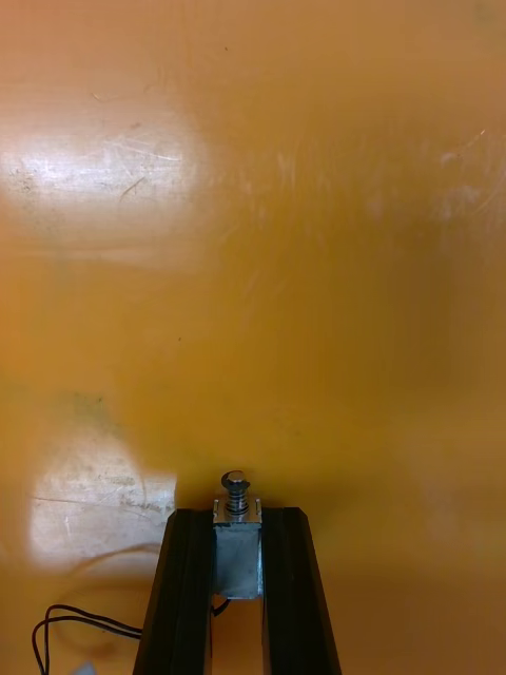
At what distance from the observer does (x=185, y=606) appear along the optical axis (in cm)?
7.4

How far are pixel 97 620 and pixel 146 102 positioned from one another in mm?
128

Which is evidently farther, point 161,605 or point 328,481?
point 328,481

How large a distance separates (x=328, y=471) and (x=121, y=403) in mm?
50

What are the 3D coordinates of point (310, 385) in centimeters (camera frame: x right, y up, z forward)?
(1.5, -1.3, 9.1)

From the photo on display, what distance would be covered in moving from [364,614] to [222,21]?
0.460 feet

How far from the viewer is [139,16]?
0.238ft

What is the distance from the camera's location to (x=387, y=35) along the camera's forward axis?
0.07 metres

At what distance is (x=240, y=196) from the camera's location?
80 millimetres

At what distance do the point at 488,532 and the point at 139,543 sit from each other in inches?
3.41

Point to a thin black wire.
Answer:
(73, 618)

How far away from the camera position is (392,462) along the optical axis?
96 mm

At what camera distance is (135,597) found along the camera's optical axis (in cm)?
10.9

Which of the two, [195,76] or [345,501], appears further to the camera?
[345,501]

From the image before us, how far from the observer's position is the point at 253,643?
11.2 cm

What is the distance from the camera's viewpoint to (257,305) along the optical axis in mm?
86

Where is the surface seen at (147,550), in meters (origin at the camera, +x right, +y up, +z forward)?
(-0.024, -0.056, 0.104)
